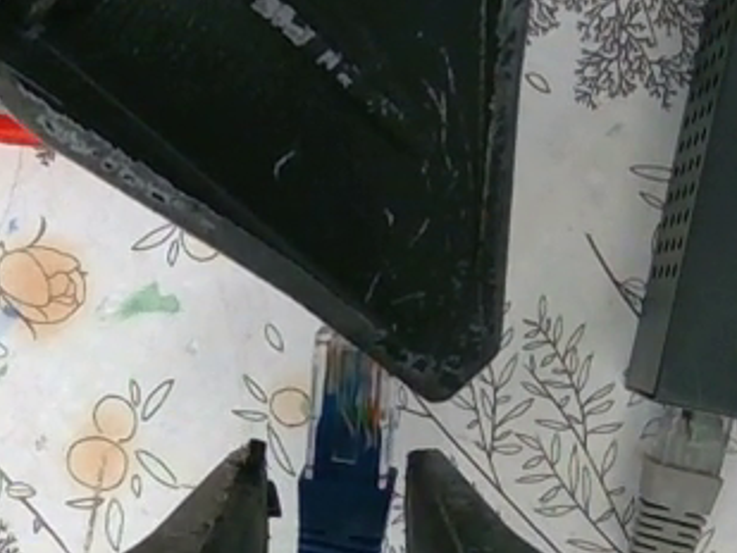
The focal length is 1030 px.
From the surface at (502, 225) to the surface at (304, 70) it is 32 millimeters.
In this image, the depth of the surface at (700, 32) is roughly 211 millimeters.
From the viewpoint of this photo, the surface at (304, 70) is 112 millimeters away.
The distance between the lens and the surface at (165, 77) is 108 millimeters.
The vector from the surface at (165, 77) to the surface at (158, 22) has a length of 6 millimeters.
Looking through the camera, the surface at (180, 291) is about 211 millimeters away.
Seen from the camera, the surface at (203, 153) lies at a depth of 113 millimeters.
